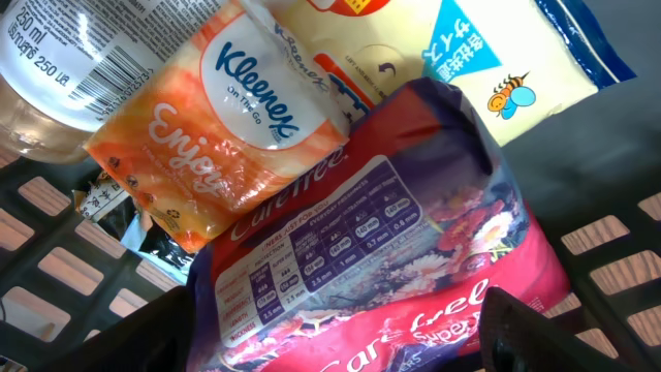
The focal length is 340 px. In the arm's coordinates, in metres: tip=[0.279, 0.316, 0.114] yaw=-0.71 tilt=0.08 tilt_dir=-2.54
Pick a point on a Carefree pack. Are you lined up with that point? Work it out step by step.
Carefree pack: pixel (360, 248)
Going straight down, the gripper lands at: (328, 304)
Gap right in the image ~ 0.008 m
Gap up in the image ~ 0.018 m
Image right, in the arm's axes = (cos(yaw), sin(yaw)) = (cos(-0.71), sin(-0.71)) = (0.758, -0.652)
Image up, in the arm's axes = (-sin(yaw), cos(yaw)) = (0.652, 0.758)
Move = gap right * image right + gap up * image up = 0.008 * (0.758, -0.652) + 0.018 * (0.652, 0.758) = (0.018, 0.008) m
Target = tip + move = (0.279, 0.316) + (0.018, 0.008) = (0.297, 0.324) m
Distance to move = sqrt(0.018**2 + 0.008**2) = 0.01970 m
Lined up (within 0.02 m)? 0.01970 < 0.02, so yes
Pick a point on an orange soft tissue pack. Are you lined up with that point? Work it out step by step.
Orange soft tissue pack: pixel (223, 134)
Going straight down, the gripper lands at: (328, 304)
Gap right in the image ~ -0.032 m
Gap up in the image ~ 0.041 m
Image right, in the arm's axes = (cos(yaw), sin(yaw)) = (cos(-0.71), sin(-0.71)) = (0.758, -0.652)
Image up, in the arm's axes = (-sin(yaw), cos(yaw)) = (0.652, 0.758)
Move = gap right * image right + gap up * image up = -0.032 * (0.758, -0.652) + 0.041 * (0.652, 0.758) = (0.002, 0.052) m
Target = tip + move = (0.279, 0.316) + (0.002, 0.052) = (0.281, 0.368) m
Distance to move = sqrt(0.002**2 + 0.052**2) = 0.052 m
Lined up (within 0.02 m)? 0.052 >= 0.02, so no
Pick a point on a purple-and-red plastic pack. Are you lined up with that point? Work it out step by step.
Purple-and-red plastic pack: pixel (382, 257)
Going straight down, the gripper lands at: (328, 304)
Gap right in the image ~ 0.014 m
Gap up in the image ~ 0.016 m
Image right, in the arm's axes = (cos(yaw), sin(yaw)) = (cos(-0.71), sin(-0.71)) = (0.758, -0.652)
Image up, in the arm's axes = (-sin(yaw), cos(yaw)) = (0.652, 0.758)
Move = gap right * image right + gap up * image up = 0.014 * (0.758, -0.652) + 0.016 * (0.652, 0.758) = (0.021, 0.003) m
Target = tip + move = (0.279, 0.316) + (0.021, 0.003) = (0.300, 0.319) m
Distance to move = sqrt(0.021**2 + 0.003**2) = 0.021 m
Lined up (within 0.02 m)? 0.021 >= 0.02, so no
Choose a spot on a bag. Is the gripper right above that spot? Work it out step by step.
Bag: pixel (444, 52)
Going straight down, the gripper lands at: (328, 304)
Gap right in the image ~ 0.039 m
Gap up in the image ~ 0.059 m
Image right, in the arm's axes = (cos(yaw), sin(yaw)) = (cos(-0.71), sin(-0.71)) = (0.758, -0.652)
Image up, in the arm's axes = (-sin(yaw), cos(yaw)) = (0.652, 0.758)
Move = gap right * image right + gap up * image up = 0.039 * (0.758, -0.652) + 0.059 * (0.652, 0.758) = (0.068, 0.019) m
Target = tip + move = (0.279, 0.316) + (0.068, 0.019) = (0.347, 0.335) m
Distance to move = sqrt(0.068**2 + 0.019**2) = 0.071 m
Lined up (within 0.02 m)? 0.071 >= 0.02, so no
